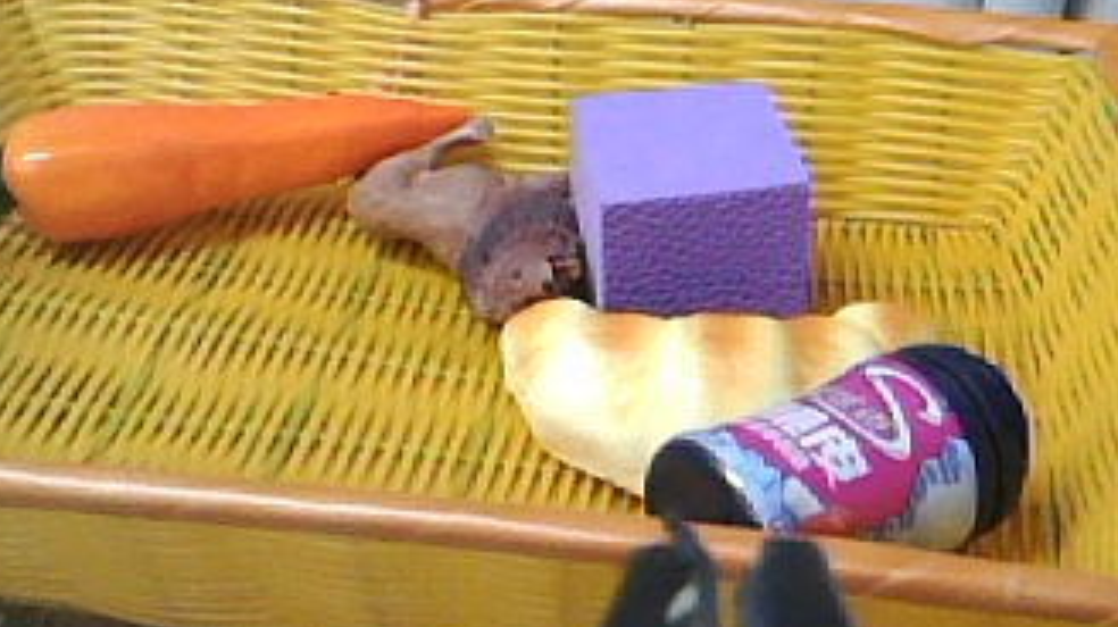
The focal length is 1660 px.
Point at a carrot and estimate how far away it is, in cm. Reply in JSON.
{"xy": [90, 172], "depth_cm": 49.6}
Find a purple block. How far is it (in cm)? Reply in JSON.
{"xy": [690, 175], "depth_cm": 45.6}
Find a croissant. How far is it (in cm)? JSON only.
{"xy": [608, 379], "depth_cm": 41.6}
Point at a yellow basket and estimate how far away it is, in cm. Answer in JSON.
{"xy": [236, 420], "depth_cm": 44.5}
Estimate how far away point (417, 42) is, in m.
0.563
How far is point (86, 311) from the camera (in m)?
0.484
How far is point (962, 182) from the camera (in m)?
0.551
